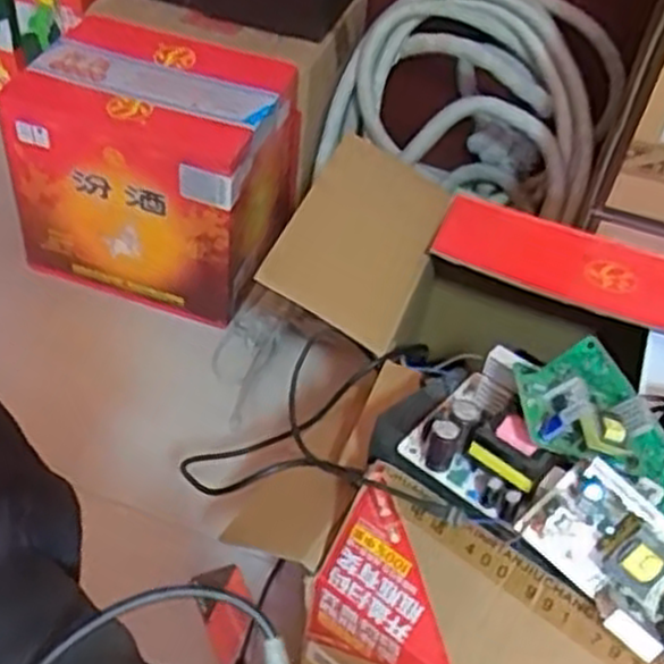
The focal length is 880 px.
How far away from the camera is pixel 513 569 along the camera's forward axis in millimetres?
608

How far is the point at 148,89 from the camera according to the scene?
1.083 metres

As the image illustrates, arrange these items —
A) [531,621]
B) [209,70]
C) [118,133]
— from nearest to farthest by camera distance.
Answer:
[531,621] → [118,133] → [209,70]

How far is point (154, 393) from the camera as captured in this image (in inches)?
44.28

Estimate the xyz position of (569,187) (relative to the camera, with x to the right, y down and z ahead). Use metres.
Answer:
(0.333, -0.203, 1.278)

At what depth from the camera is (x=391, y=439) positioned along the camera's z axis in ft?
2.196

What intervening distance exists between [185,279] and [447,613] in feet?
2.208

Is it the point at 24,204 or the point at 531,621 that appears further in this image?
the point at 24,204

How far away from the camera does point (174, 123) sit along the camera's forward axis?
3.440 ft

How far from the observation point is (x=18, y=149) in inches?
43.11

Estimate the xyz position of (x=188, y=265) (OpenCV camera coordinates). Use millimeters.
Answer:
(-190, -89, 1161)

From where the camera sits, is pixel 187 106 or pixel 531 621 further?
pixel 187 106

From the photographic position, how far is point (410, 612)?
650 mm

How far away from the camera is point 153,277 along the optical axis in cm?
120.1

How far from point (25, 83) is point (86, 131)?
5.09 inches

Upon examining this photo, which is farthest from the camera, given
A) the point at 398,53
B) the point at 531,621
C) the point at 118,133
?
the point at 398,53

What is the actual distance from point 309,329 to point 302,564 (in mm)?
544

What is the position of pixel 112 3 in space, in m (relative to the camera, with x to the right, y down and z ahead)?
(-0.314, -0.470, 1.256)

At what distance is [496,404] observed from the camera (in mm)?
684

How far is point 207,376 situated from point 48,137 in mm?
362

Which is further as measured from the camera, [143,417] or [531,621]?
[143,417]

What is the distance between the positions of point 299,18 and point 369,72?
13.7 centimetres

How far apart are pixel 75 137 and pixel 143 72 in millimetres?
134
